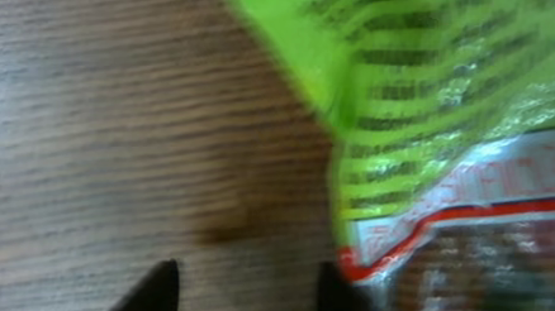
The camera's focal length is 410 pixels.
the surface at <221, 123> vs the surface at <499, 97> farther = surface at <221, 123>
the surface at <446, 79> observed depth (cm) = 7
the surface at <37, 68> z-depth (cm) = 9
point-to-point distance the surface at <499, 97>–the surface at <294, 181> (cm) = 5
